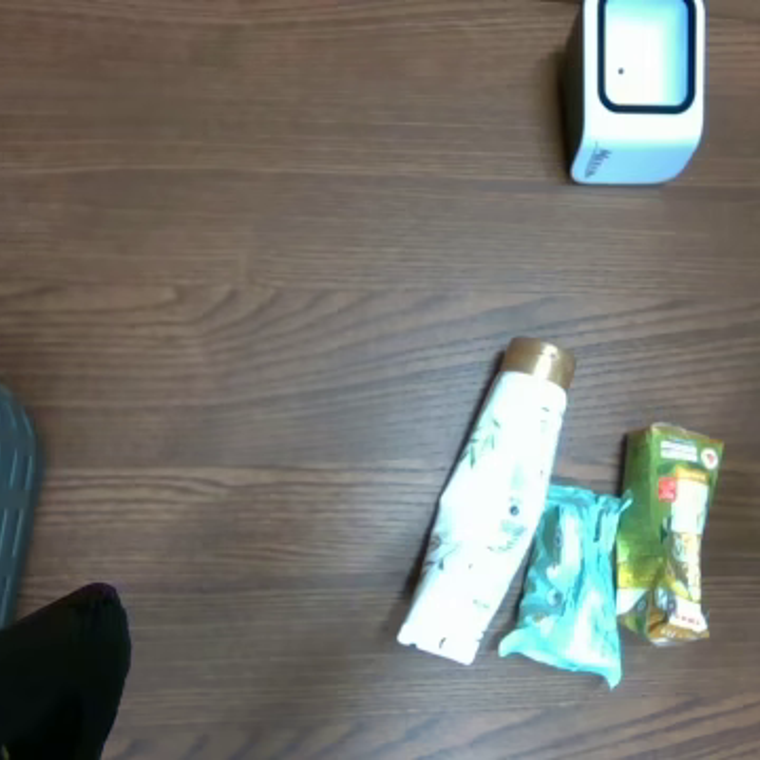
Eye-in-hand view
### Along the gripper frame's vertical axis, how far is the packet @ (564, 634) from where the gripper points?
down: 26 centimeters

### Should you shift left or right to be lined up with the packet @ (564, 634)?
right

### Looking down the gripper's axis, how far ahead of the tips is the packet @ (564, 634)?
24 centimeters

